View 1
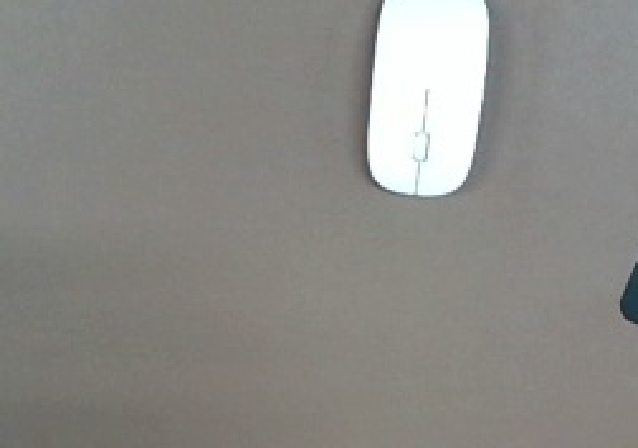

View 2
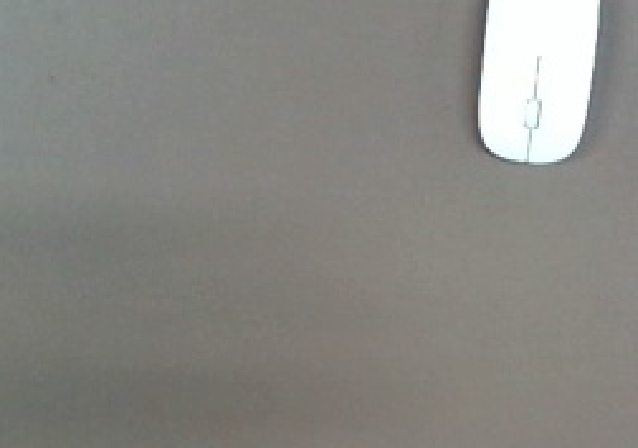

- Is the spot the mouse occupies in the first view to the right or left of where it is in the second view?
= left
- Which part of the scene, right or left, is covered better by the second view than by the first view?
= left
